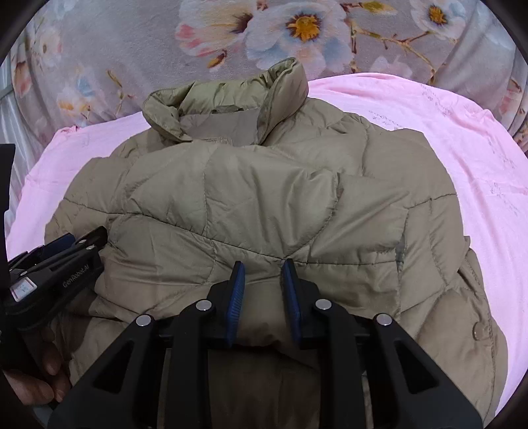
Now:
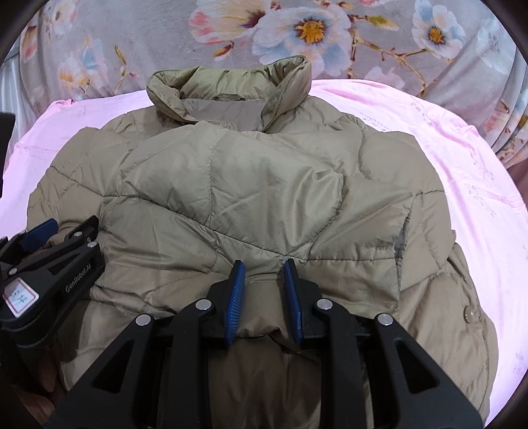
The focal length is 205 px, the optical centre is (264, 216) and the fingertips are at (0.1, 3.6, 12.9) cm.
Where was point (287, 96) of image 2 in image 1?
[278, 104]
